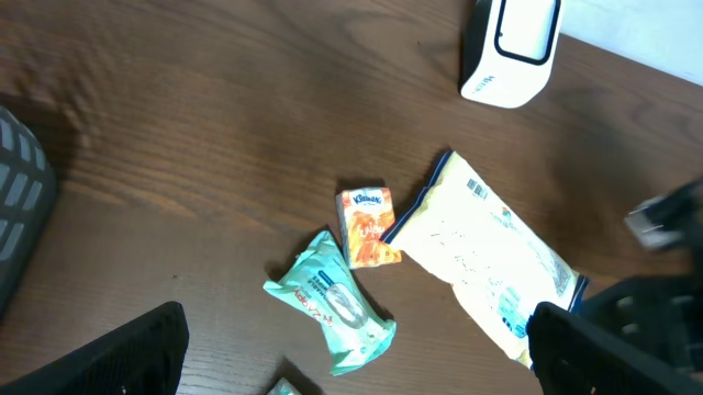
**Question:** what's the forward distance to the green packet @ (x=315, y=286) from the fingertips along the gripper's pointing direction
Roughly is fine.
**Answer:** 17 centimetres

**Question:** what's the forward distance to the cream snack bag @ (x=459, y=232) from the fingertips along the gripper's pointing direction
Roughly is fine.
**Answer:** 24 centimetres

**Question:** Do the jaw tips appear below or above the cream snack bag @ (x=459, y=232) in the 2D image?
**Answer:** Below

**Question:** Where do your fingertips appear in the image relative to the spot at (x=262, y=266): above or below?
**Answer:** Below

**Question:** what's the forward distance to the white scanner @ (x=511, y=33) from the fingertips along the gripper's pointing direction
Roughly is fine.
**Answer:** 35 centimetres

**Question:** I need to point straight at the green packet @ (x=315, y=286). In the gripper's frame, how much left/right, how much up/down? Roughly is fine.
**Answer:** 3 centimetres to the left and 13 centimetres down

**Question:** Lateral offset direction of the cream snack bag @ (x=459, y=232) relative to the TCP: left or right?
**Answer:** Right

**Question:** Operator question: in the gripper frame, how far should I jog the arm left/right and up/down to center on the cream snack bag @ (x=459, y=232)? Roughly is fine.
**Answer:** 11 centimetres to the right and 12 centimetres down

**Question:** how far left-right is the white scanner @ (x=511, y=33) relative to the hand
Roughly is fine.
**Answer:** 17 centimetres to the right

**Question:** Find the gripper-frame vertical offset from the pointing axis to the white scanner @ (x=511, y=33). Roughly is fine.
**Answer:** 6 centimetres up

